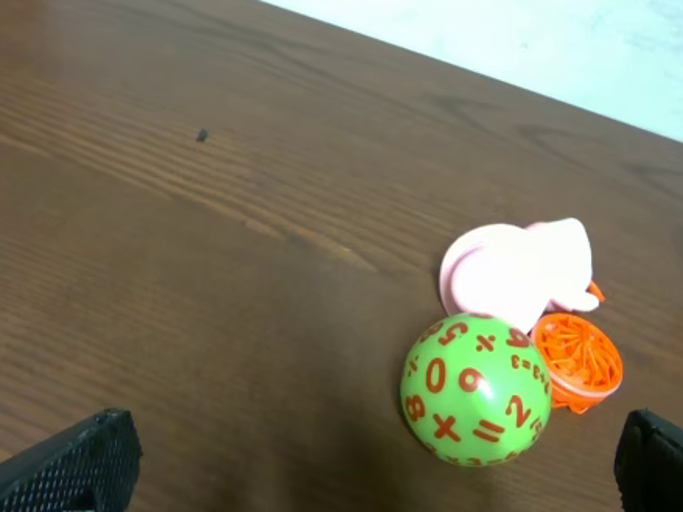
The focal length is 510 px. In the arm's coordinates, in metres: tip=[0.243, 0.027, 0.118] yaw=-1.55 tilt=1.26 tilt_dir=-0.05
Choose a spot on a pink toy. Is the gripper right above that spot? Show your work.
Pink toy: at (515, 271)
Going straight down, the gripper lands: below the image
Error right in the image ≈ 0.099 m
Error up in the image ≈ 0.141 m
Image right, in the arm's axes = (cos(yaw), sin(yaw)) = (cos(-1.55), sin(-1.55)) = (0.021, -1.000)
Image up, in the arm's axes = (-sin(yaw), cos(yaw)) = (1.000, 0.021)
Move = error right · image right + error up · image up = 0.099 · (0.021, -1.000) + 0.141 · (1.000, 0.021) = (0.143, -0.096) m
Target = tip + move = (0.243, 0.027) + (0.143, -0.096) = (0.386, -0.069) m
Length of the move = √(0.143² + (-0.096)²) = 0.172 m
Lined up (within 0.02 m)? 0.172 ≥ 0.02, so no
